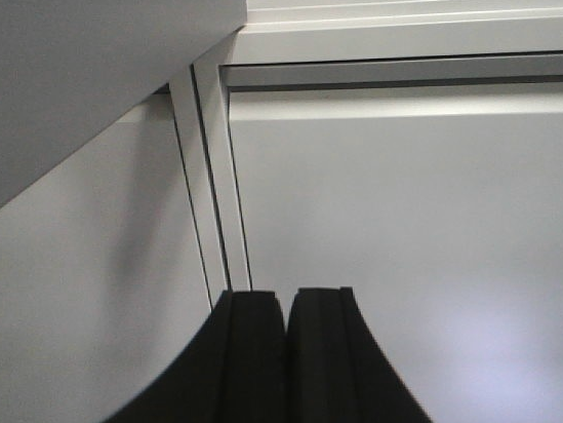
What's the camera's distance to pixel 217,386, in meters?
0.080 m
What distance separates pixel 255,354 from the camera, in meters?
0.090 m
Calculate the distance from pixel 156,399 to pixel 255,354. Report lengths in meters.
0.020 m
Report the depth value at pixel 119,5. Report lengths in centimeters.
22.3 cm
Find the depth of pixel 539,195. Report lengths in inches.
16.1 in
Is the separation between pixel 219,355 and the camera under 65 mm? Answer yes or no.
No
